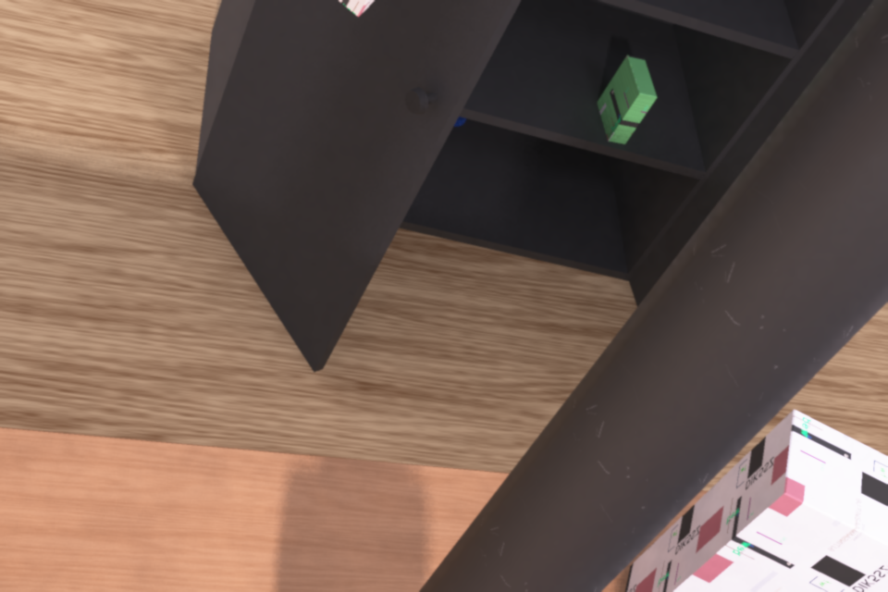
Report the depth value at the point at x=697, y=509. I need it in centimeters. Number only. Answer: 84.3
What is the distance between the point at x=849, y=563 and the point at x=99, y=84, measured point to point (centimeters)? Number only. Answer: 138.4
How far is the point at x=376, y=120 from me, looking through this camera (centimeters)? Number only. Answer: 143.2
